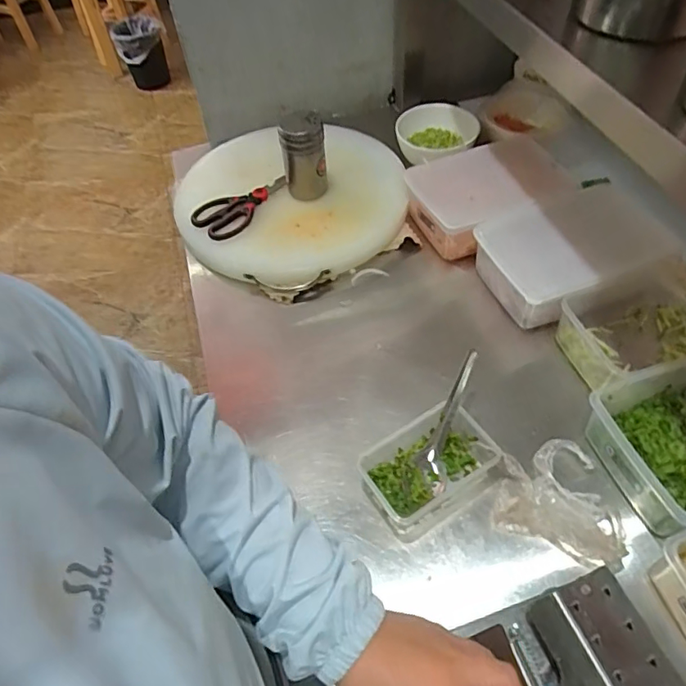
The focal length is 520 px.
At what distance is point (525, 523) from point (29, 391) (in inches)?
18.85

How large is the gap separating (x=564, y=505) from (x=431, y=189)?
46.6 centimetres

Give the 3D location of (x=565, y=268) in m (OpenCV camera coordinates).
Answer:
(0.272, -0.092, 0.641)

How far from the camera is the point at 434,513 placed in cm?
55.5

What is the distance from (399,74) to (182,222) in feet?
1.691

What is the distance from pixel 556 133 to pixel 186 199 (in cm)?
62.4

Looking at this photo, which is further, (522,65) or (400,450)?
(522,65)

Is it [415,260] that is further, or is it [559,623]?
[415,260]

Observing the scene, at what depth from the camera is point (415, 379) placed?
668 mm

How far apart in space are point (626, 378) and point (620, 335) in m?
0.131

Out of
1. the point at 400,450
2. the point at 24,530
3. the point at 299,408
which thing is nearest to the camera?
the point at 24,530

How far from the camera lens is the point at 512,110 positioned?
0.905 m

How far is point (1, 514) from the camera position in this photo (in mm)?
179

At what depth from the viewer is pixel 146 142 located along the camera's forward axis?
2.439 metres

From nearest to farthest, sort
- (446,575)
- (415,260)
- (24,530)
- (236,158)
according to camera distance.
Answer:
1. (24,530)
2. (446,575)
3. (415,260)
4. (236,158)

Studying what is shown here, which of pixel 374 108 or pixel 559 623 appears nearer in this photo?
pixel 559 623

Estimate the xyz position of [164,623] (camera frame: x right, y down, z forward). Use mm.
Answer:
(-74, 117, 218)

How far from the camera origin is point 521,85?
2.992 ft

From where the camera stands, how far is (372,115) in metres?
1.036

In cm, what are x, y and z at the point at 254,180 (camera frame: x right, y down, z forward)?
(-14.1, -26.0, 83.6)

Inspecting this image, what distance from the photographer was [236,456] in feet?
1.220

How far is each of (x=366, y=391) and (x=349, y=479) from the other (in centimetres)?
12.2

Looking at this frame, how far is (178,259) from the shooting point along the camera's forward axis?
201.3 centimetres
